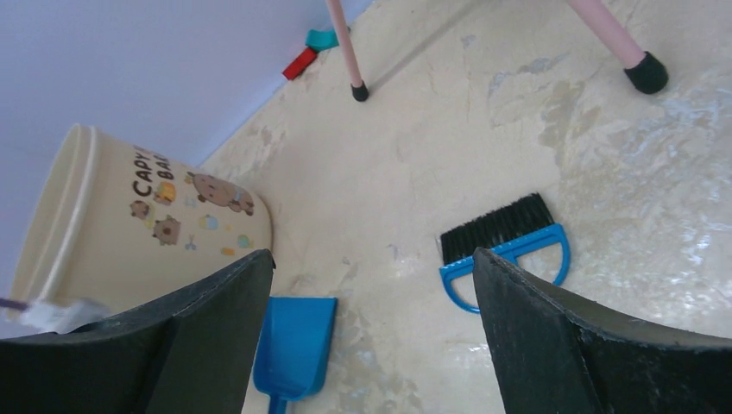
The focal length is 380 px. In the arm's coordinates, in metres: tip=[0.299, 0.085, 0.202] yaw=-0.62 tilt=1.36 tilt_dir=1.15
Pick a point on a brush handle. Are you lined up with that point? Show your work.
Brush handle: pixel (547, 236)
Where the gripper would land if lowered vertically: (546, 332)
Offset right in the picture: about 0.019 m
Offset up in the picture: about 0.065 m
Picture right, in the arm's axes = (cos(yaw), sin(yaw)) = (cos(-0.62), sin(-0.62)) = (0.814, -0.581)
Picture up, in the arm's axes = (-sin(yaw), cos(yaw)) = (0.581, 0.814)
Move = offset right * picture right + offset up * picture up = 0.019 * (0.814, -0.581) + 0.065 * (0.581, 0.814) = (0.053, 0.042) m
Goal = tip + move = (0.299, 0.085) + (0.053, 0.042) = (0.352, 0.127) m
Length of the move = sqrt(0.053^2 + 0.042^2) = 0.068 m
Lined up (within 0.02 m)? 0.068 >= 0.02, so no
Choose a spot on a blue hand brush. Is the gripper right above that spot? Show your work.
Blue hand brush: pixel (517, 228)
Where the gripper would land if lowered vertically: (546, 332)
Offset right in the picture: about -0.003 m
Offset up in the picture: about 0.079 m
Picture right, in the arm's axes = (cos(yaw), sin(yaw)) = (cos(-0.62), sin(-0.62)) = (0.814, -0.581)
Picture up, in the arm's axes = (-sin(yaw), cos(yaw)) = (0.581, 0.814)
Move = offset right * picture right + offset up * picture up = -0.003 * (0.814, -0.581) + 0.079 * (0.581, 0.814) = (0.043, 0.066) m
Goal = tip + move = (0.299, 0.085) + (0.043, 0.066) = (0.342, 0.151) m
Length of the move = sqrt(0.043^2 + 0.066^2) = 0.079 m
Lined up (within 0.02 m)? 0.079 >= 0.02, so no
